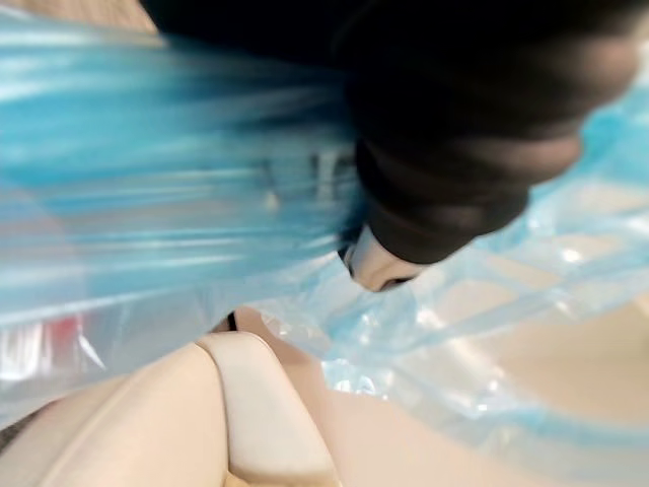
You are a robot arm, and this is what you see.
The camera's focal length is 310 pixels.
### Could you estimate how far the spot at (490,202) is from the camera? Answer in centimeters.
8.8

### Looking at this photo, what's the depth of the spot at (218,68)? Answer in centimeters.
9.4

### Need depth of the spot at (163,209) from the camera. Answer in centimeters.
11.0

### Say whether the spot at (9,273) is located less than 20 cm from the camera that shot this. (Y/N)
Y

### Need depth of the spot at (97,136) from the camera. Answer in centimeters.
9.7

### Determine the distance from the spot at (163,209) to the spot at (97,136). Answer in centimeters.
2.8

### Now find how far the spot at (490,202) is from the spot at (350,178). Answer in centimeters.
5.1

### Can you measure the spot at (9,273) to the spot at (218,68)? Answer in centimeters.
10.3

